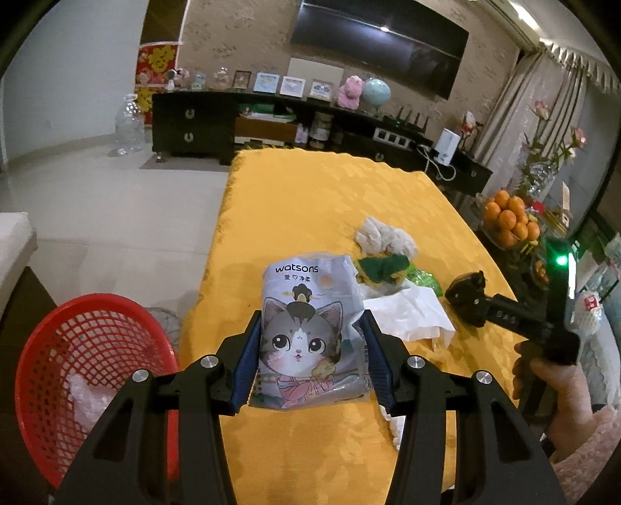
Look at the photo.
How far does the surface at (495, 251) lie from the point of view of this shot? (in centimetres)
That's 51.3 centimetres.
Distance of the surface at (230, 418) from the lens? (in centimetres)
It's about 14.2 centimetres away.
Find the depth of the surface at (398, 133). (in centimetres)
It's about 121.2 centimetres away.
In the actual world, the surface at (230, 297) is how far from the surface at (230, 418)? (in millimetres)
roughly 114 millimetres
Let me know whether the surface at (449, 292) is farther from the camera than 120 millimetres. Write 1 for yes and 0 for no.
1
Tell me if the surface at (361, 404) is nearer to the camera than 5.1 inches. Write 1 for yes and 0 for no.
0
